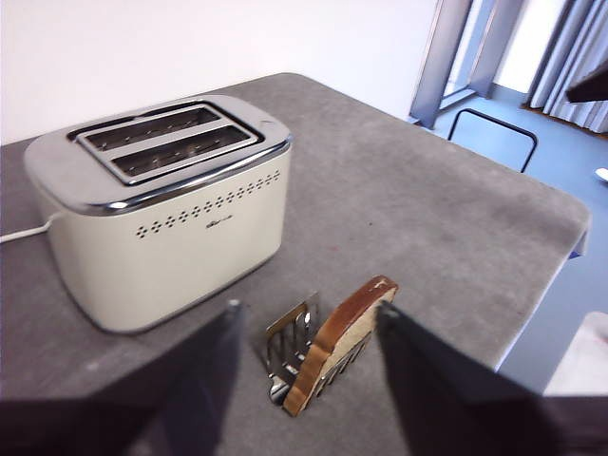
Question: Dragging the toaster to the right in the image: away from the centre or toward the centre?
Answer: toward the centre

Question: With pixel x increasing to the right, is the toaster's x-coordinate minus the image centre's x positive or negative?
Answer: negative

